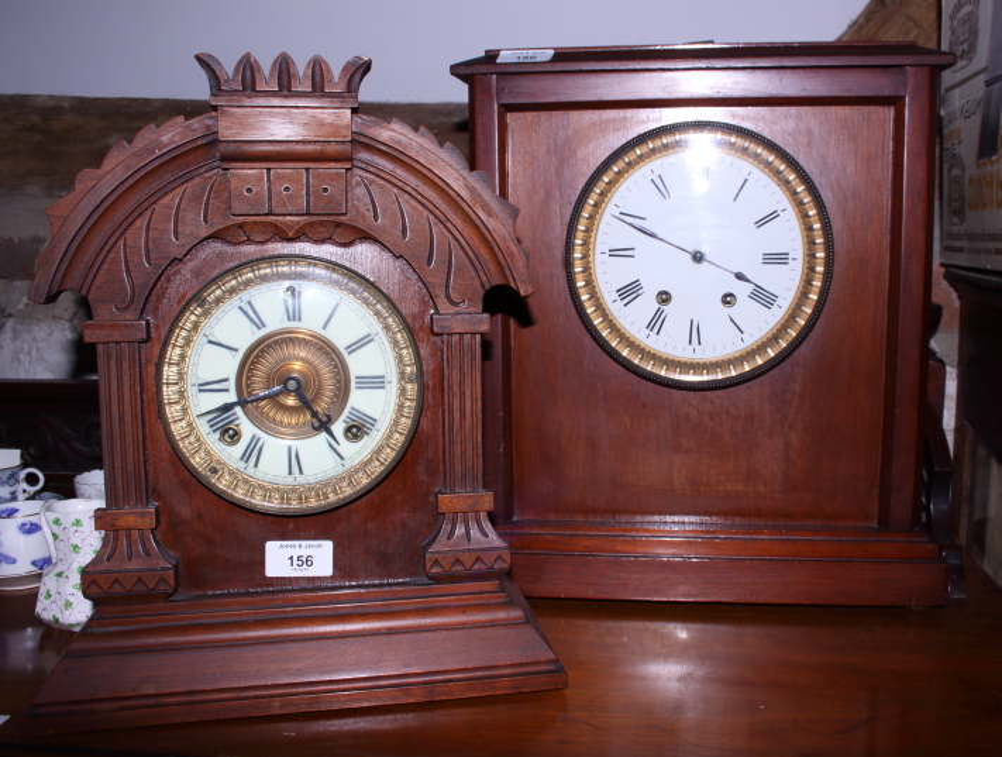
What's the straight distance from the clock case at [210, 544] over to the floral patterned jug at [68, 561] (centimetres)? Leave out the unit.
13.4
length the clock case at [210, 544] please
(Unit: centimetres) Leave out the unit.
38.9
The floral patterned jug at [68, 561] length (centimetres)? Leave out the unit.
8.5
